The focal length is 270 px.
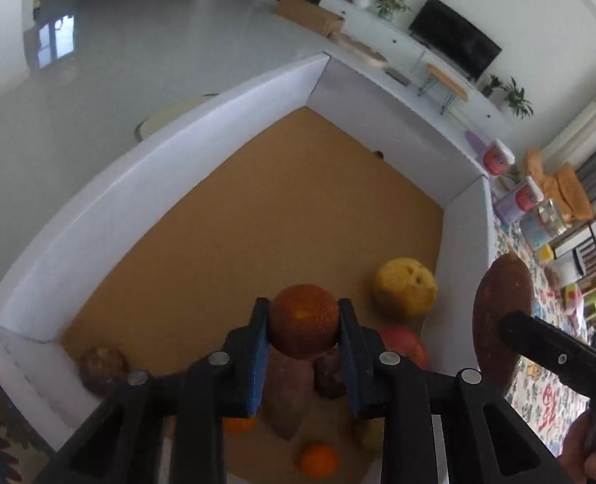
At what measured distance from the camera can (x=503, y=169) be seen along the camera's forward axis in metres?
0.443

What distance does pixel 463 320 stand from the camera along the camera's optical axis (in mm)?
225

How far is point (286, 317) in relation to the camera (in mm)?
96

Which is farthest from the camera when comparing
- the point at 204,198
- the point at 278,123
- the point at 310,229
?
the point at 278,123

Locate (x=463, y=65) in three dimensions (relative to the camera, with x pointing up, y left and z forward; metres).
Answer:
(1.771, -1.662, 1.957)

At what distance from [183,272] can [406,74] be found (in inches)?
113.96

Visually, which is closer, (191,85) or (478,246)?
(478,246)

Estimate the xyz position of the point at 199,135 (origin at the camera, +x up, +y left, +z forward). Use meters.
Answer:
(0.085, 0.080, 0.199)

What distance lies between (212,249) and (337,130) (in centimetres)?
27.7

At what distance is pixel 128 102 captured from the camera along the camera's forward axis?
100.6 cm

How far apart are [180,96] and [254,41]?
96.7cm

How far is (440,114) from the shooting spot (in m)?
2.110

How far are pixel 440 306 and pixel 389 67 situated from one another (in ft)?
9.130

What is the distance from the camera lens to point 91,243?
14.7cm

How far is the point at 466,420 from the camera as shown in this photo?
0.165 ft

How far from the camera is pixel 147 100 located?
1.053 meters

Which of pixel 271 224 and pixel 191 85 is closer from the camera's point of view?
pixel 271 224

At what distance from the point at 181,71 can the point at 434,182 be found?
4.899 ft

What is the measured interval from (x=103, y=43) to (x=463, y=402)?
226.8 cm

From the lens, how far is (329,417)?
0.206 m

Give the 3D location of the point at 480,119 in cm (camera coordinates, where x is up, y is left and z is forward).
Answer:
(123.6, -185.4, 212.7)

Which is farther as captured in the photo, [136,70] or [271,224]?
[136,70]

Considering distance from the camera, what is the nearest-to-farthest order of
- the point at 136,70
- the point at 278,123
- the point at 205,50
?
the point at 278,123 → the point at 136,70 → the point at 205,50
